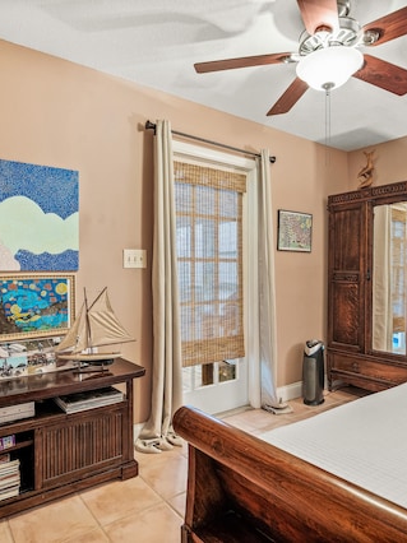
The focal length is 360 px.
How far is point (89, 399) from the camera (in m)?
2.035
